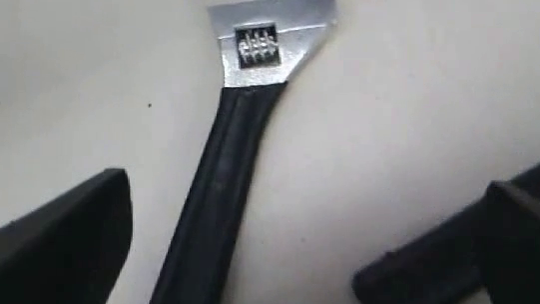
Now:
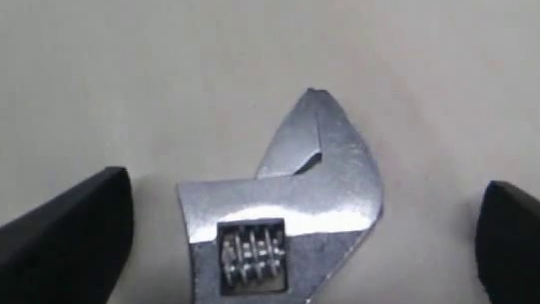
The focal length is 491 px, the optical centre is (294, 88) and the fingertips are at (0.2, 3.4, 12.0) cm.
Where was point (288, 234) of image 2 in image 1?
[278, 31]
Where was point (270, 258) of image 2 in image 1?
[269, 47]
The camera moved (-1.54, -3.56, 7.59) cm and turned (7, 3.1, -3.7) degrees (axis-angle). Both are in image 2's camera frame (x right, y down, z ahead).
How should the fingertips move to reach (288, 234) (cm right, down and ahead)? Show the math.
In image 1: (278, 31)
Lens distortion: small
With the camera's turn undone = (278, 31) rotated by (-7, -3.1, 3.7) degrees = (253, 89)
Disparity in y = 89 - 234 = -145 px
Pixels from centre = 89 - 88 = 1 px
Depth = (focal length · move down - pixels from centre · move ahead) / disparity = (491 · (-3.56) - 1 · 7.59) / (-145) = (-1747.96 - 7.59) / (-145) = -1755.55 / (-145) = 12.1 cm
Right of the camera = (x - centre x) · depth / focal length = (288 - 294) · 12.1 / 491 = -0.1 cm
Down from the camera = (y - centre y) · depth / focal length = (234 - 88) · 12.1 / 491 = 3.6 cm
From the fingertips = (right, down, depth) - fingertips = (-0.1, 3.6, 12.1) - (0.2, 3.4, 12.0) = (-0.3, 0.2, 0.1) cm
Would closing now pinch that exact spot? yes
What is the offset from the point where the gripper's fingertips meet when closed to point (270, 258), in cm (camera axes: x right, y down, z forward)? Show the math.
In image 1: (269, 47)
Lens distortion: small
With the camera's turn undone = (269, 47) rotated by (-7, -3.1, 3.7) degrees = (243, 105)
Disparity in y = 105 - 258 = -153 px
Pixels from centre = 105 - 88 = 17 px
Depth = (focal length · move down - pixels from centre · move ahead) / disparity = (491 · (-3.56) - 17 · 7.59) / (-153) = (-1747.96 - 129.03) / (-153) = -1876.99 / (-153) = 12.3 cm
Right of the camera = (x - centre x) · depth / focal length = (270 - 294) · 12.3 / 491 = -0.6 cm
Down from the camera = (y - centre y) · depth / focal length = (258 - 88) · 12.3 / 491 = 4.3 cm
From the fingertips = (right, down, depth) - fingertips = (-0.6, 4.3, 12.3) - (0.2, 3.4, 12.0) = (-0.8, 0.9, 0.3) cm
Would closing now pinch that exact spot? yes
